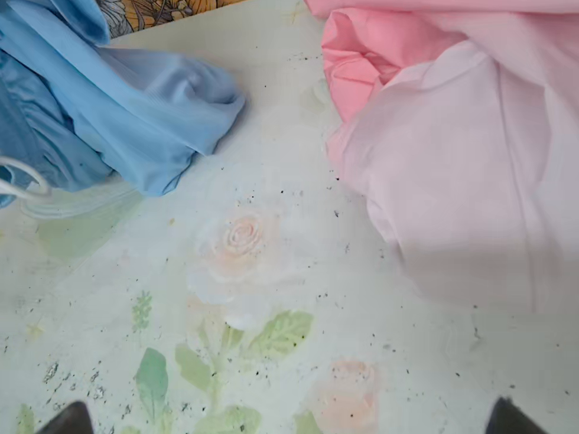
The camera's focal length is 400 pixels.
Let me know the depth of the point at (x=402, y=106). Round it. 19 centimetres.
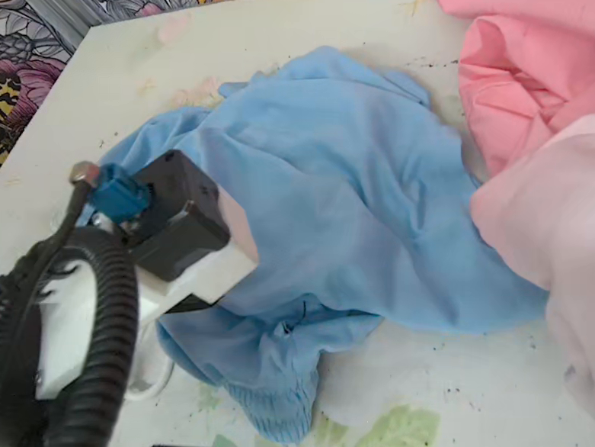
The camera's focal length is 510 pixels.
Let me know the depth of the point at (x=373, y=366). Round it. 32 centimetres.
